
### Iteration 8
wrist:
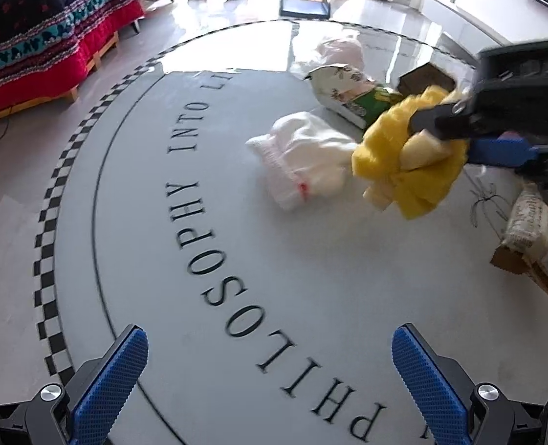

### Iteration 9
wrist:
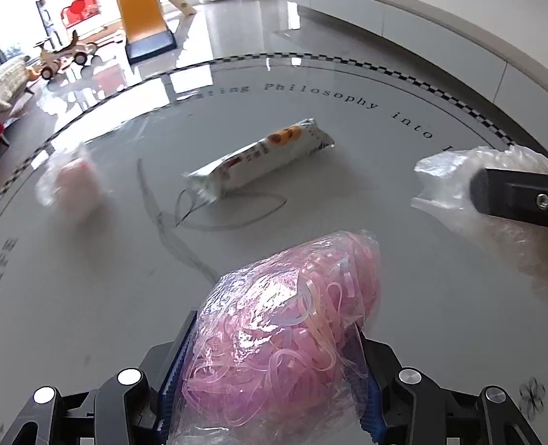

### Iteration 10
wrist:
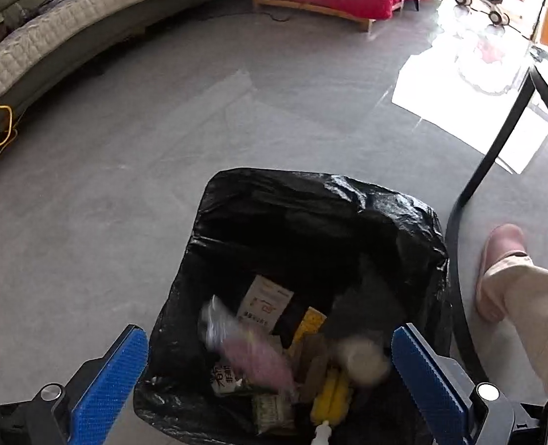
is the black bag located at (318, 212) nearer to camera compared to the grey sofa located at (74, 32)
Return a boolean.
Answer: True
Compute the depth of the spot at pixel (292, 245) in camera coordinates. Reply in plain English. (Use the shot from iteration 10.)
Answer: The depth at the spot at pixel (292, 245) is 16.8 inches.
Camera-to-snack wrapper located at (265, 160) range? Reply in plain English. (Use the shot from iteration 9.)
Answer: The snack wrapper located at (265, 160) has a depth from the camera of 10.3 inches.
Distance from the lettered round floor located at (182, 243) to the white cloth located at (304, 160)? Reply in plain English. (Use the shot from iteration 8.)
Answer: The real-world distance between the white cloth located at (304, 160) and the lettered round floor located at (182, 243) is approximately 4.0 inches.
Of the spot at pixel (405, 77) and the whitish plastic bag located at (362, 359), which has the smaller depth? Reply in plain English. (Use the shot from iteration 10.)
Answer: Comparing how far the spot at pixel (405, 77) and the whitish plastic bag located at (362, 359) are from the camera, the nearer is the whitish plastic bag located at (362, 359).
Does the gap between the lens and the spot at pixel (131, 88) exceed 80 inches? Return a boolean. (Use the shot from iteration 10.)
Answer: False
